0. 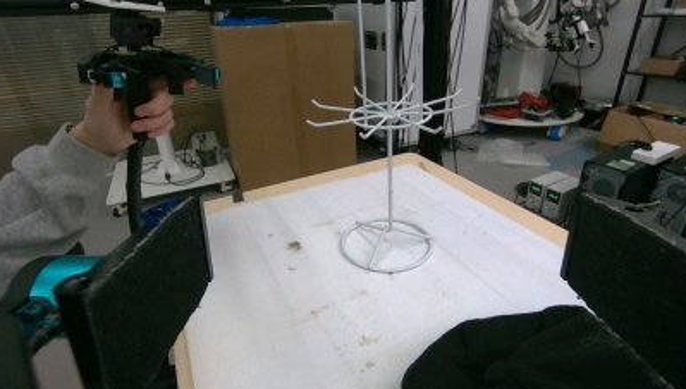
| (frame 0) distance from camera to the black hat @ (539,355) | 10.8 inches |
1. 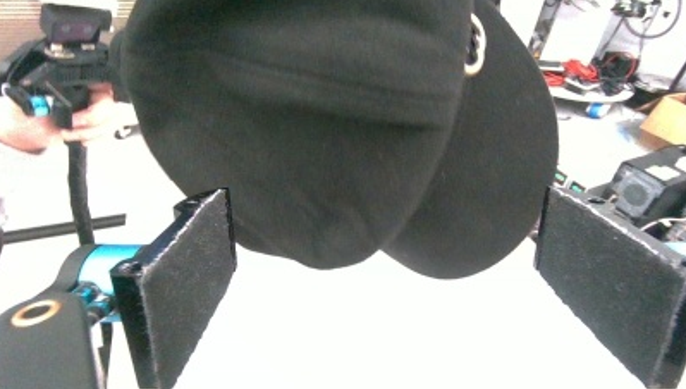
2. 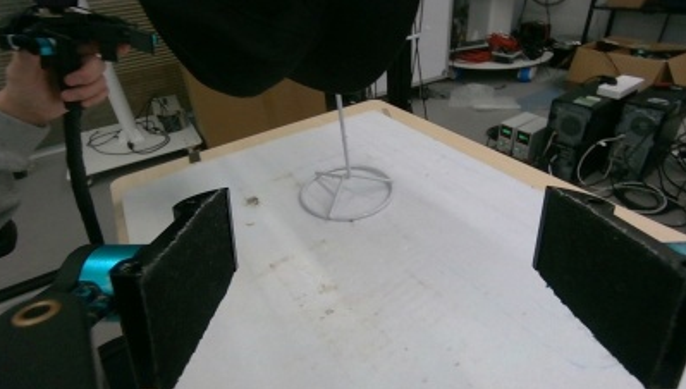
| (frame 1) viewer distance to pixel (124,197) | 60.9 inches |
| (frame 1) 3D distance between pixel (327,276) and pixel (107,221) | 49.9 inches |
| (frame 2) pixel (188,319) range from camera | 3.0 inches |
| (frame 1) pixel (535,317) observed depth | 17.9 inches |
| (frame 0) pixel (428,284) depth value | 18.8 inches |
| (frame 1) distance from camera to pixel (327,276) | 19.2 inches |
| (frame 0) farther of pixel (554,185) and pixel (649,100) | Pixel (649,100) |
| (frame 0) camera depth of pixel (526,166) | 92.6 inches |
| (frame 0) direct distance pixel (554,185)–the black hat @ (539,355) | 68.1 inches |
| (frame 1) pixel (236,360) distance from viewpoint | 15.4 inches |
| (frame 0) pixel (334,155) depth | 89.5 inches |
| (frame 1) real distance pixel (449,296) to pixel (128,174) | 64.3 inches |
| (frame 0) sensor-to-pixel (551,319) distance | 13.7 inches |
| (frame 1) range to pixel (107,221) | 55.5 inches |
